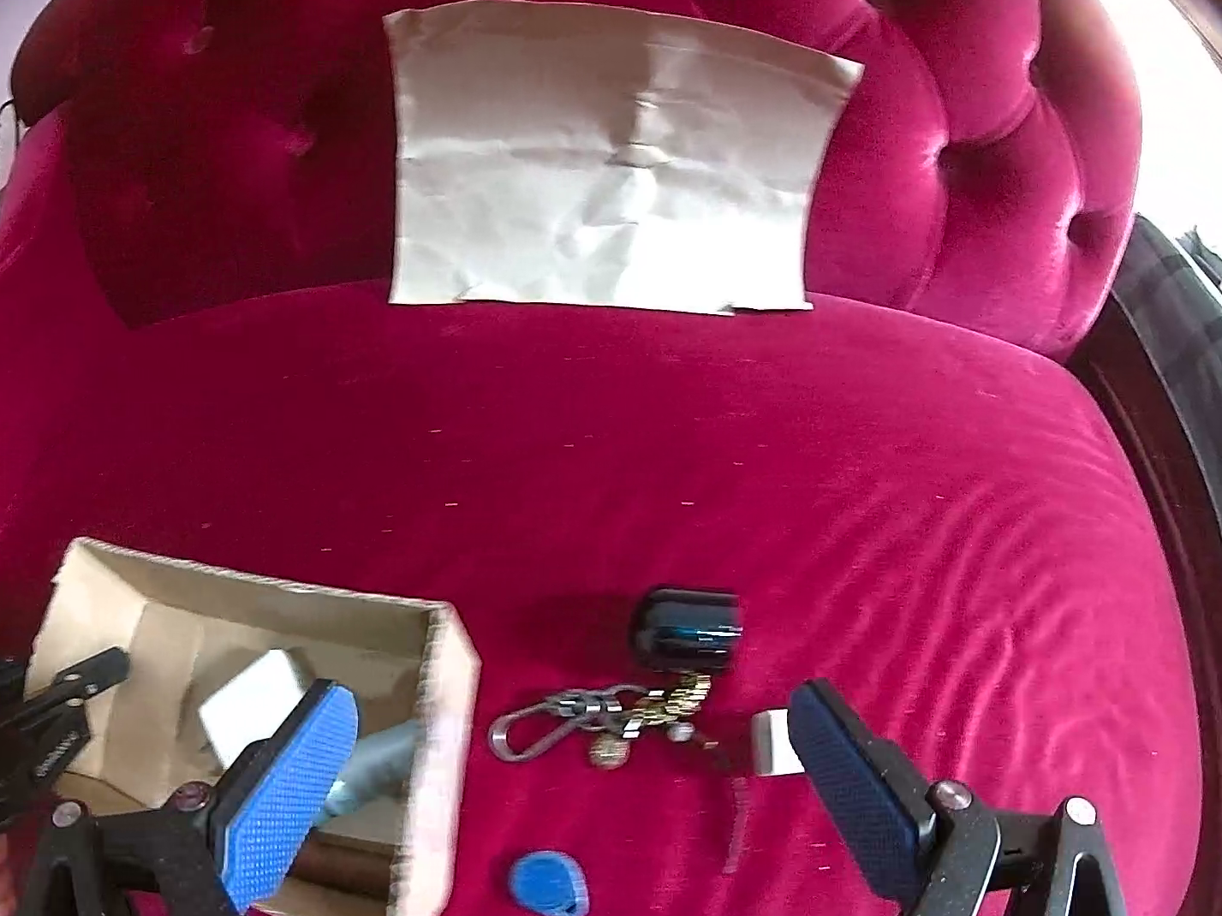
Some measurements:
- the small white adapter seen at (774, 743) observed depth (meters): 0.185
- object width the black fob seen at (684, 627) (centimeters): 4.4
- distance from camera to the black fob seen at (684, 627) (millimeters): 198
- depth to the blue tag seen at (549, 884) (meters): 0.173
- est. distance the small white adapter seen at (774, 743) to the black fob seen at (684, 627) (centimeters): 6.0
